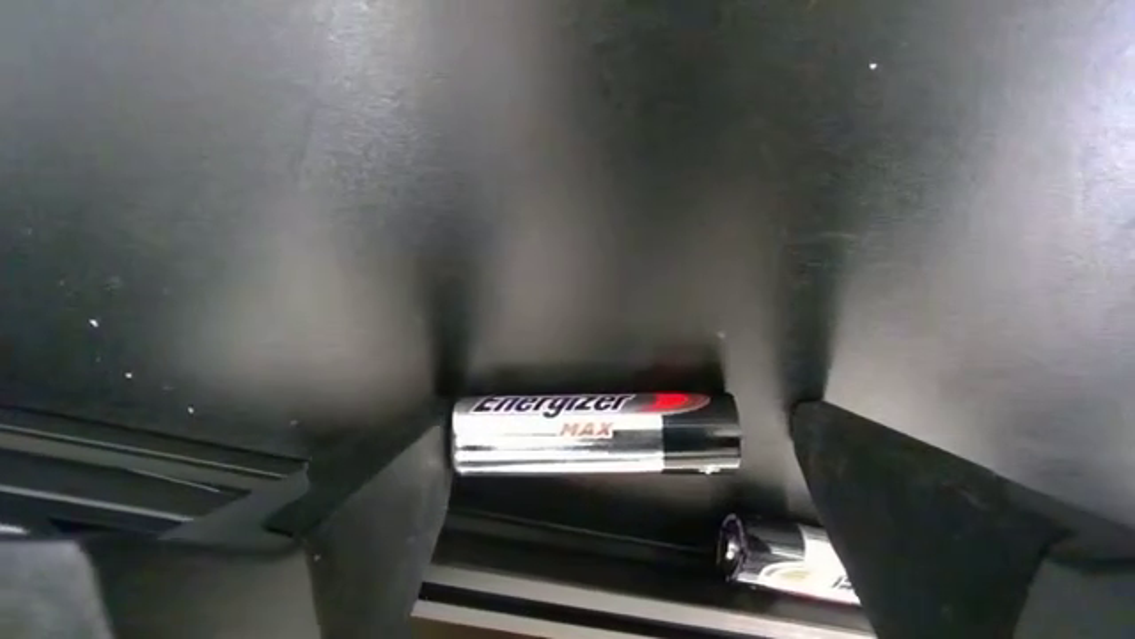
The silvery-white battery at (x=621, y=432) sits 4 in from the camera.
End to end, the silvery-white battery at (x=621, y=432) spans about 2 in.
